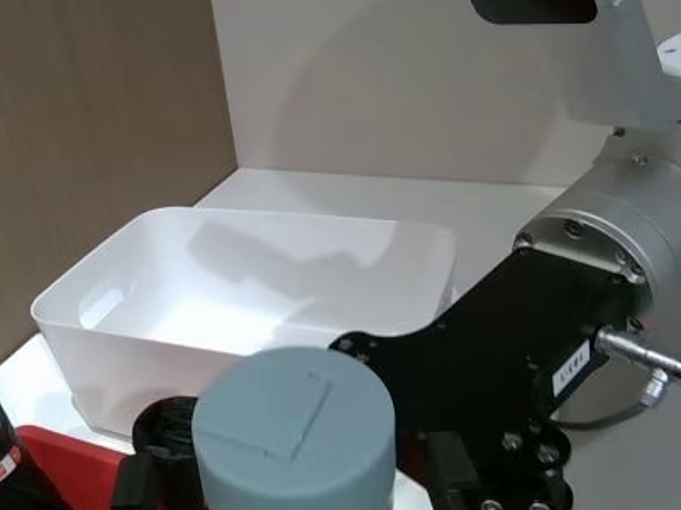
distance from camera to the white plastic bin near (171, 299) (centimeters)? 66.3 centimetres
